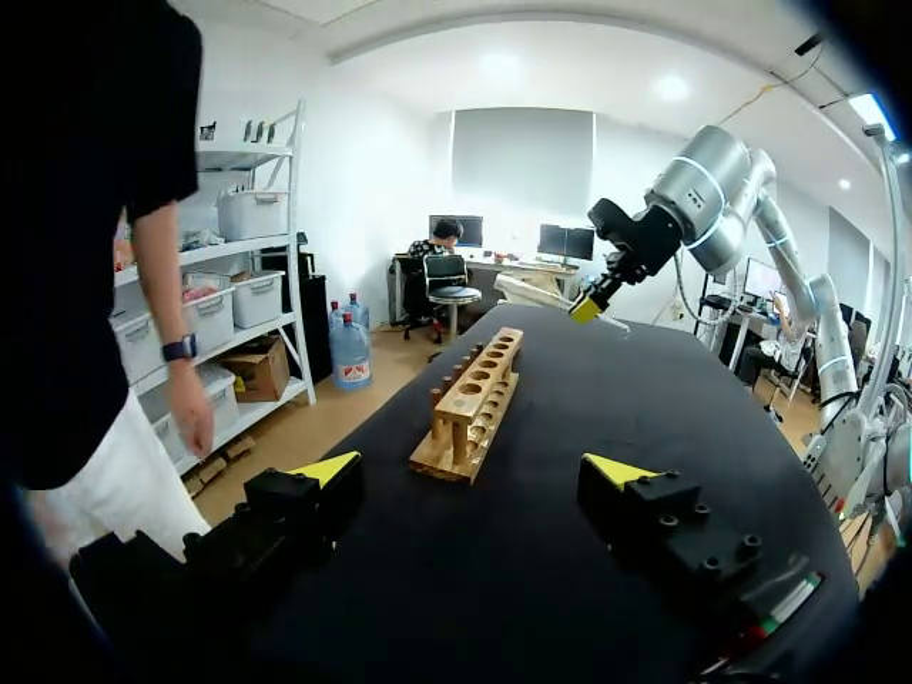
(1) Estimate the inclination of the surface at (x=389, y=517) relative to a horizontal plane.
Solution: 0 deg.
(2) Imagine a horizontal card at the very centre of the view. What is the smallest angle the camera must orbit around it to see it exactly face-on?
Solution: 70 deg.
